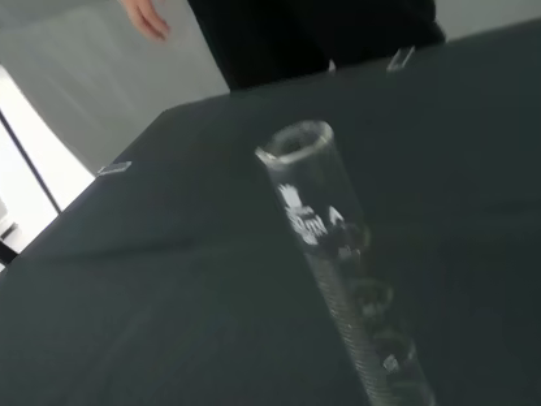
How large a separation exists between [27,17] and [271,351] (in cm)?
178.2

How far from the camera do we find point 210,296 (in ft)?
2.026

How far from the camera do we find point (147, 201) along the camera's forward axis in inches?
32.63

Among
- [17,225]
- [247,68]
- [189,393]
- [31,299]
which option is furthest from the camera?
[17,225]

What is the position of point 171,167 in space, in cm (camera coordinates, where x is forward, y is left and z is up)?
(88.6, 11.2, 4.0)

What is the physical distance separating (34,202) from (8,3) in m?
1.347

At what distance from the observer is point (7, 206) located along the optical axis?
10.984ft

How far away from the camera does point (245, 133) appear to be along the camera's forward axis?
0.887 meters

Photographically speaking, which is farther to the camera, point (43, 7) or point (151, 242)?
point (43, 7)

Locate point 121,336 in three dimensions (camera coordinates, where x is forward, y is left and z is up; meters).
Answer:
(0.616, 0.117, -0.105)

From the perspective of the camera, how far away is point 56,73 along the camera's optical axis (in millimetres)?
2165

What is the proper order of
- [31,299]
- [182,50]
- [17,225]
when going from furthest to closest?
[17,225]
[182,50]
[31,299]

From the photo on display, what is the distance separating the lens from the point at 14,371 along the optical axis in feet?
2.077

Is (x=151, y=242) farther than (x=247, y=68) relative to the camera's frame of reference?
No

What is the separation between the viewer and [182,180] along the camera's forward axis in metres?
0.840

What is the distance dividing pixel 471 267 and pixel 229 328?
0.173 m

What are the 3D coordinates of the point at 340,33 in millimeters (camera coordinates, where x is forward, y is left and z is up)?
(1023, -88, 217)

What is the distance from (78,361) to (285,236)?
0.192m

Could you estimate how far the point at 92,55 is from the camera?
80.32 inches

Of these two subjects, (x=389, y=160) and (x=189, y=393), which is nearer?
(x=189, y=393)

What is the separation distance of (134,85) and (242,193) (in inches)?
52.70

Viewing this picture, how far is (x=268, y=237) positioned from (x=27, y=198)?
288.0 cm

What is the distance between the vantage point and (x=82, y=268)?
749 millimetres
